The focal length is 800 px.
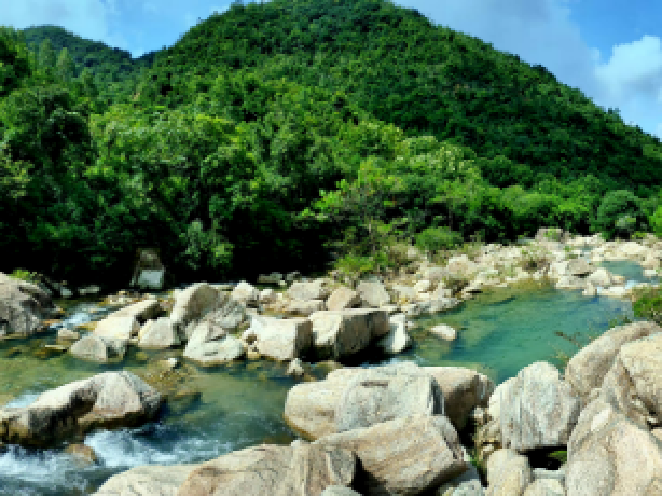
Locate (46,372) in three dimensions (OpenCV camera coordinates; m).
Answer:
(-5.56, 2.48, 15.05)

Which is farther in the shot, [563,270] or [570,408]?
[563,270]

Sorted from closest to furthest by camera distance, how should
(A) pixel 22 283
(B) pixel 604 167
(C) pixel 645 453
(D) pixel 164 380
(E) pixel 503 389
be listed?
(C) pixel 645 453, (E) pixel 503 389, (D) pixel 164 380, (A) pixel 22 283, (B) pixel 604 167

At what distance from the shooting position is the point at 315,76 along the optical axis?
3197 inches

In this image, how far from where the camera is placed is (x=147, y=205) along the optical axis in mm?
28517

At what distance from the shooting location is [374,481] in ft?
31.8

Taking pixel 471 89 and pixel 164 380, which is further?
pixel 471 89

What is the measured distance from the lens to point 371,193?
34.9 m

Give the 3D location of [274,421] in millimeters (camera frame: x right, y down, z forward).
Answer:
(-953, 2787, 13154)

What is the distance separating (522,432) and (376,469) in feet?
6.80

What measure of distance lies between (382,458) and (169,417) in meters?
4.37

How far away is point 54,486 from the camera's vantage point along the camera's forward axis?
9781 millimetres

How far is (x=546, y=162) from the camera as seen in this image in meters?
69.1

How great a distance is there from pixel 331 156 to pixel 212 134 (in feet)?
33.0

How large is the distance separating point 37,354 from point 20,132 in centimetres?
1205

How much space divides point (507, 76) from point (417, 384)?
255 ft

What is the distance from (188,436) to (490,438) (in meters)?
4.19

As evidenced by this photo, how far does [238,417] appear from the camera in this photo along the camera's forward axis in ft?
43.4

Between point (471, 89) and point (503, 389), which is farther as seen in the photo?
point (471, 89)

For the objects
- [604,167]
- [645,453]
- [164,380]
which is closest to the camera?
[645,453]

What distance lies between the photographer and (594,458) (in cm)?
860

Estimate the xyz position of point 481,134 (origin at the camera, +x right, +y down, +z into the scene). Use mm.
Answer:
(11289, -9224, 71532)

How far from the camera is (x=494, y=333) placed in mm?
21253
